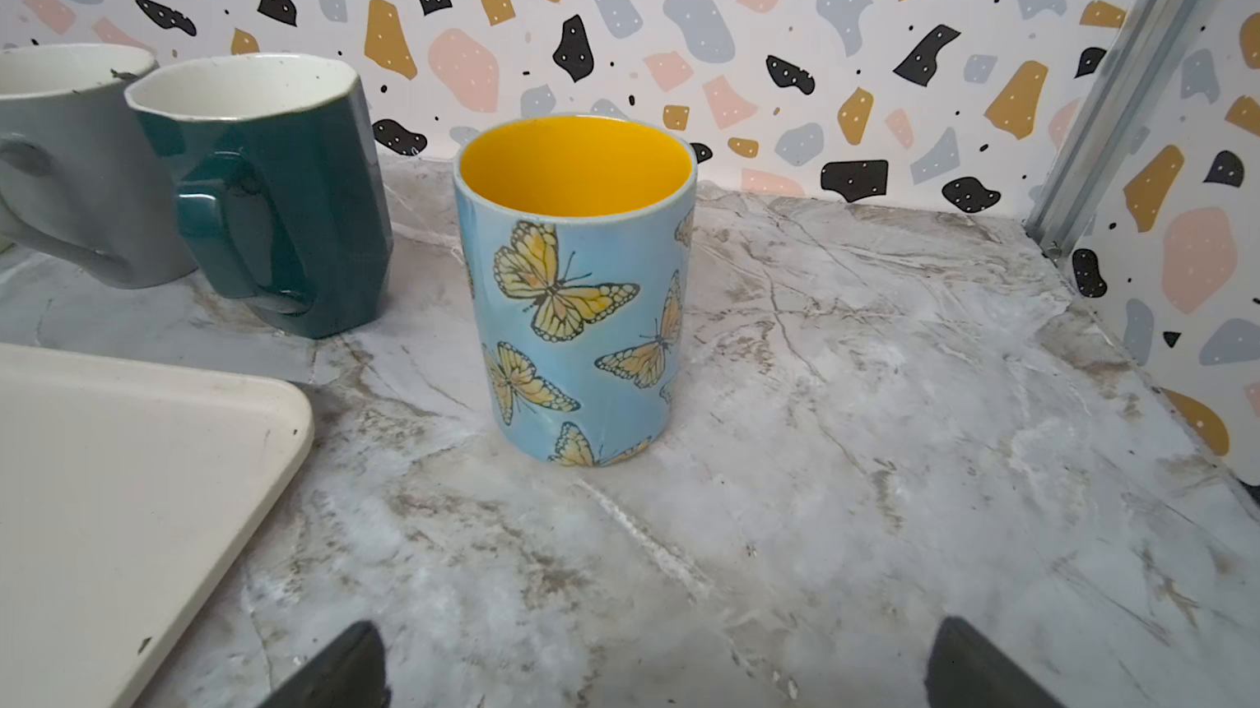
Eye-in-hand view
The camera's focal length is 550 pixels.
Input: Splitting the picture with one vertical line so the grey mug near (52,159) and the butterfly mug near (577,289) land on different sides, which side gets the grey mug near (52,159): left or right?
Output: Left
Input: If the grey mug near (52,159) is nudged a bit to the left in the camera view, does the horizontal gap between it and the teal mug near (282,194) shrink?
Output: No
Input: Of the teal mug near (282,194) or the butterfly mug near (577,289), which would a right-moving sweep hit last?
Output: The butterfly mug
